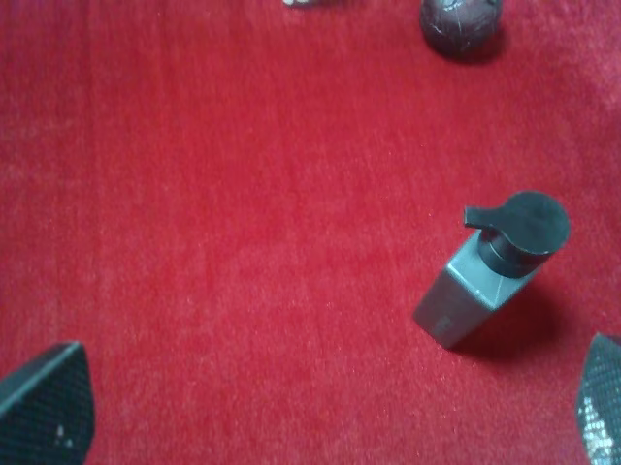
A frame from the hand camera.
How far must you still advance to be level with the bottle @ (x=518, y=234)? 0.139 m.
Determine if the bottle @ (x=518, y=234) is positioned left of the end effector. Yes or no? No.
